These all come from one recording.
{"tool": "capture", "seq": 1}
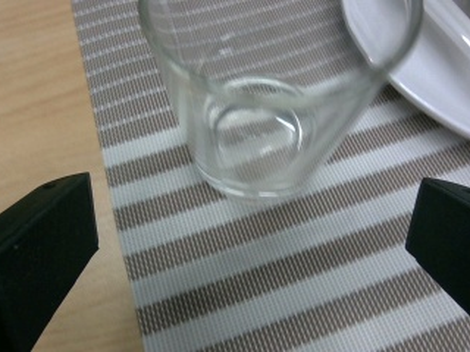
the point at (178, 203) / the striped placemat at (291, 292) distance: 0.064 metres
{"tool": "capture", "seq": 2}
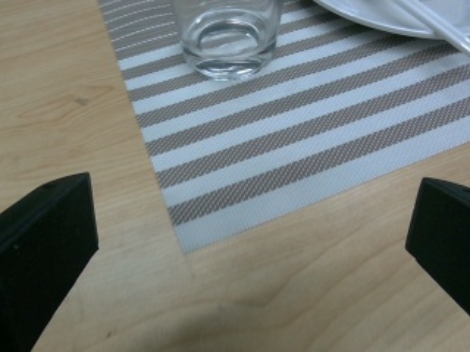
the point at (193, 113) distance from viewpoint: 0.194 metres
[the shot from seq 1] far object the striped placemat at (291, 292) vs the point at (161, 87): The point at (161, 87)
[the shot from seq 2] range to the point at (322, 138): 0.183 metres
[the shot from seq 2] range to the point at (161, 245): 0.151 metres
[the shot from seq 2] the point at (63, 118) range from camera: 0.195 metres
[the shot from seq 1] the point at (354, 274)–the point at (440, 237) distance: 0.060 metres
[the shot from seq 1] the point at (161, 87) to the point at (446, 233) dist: 0.146 metres
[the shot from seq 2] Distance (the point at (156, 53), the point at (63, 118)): 0.078 metres
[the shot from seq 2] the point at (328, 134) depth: 0.184 metres
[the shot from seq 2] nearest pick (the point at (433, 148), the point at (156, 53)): The point at (433, 148)
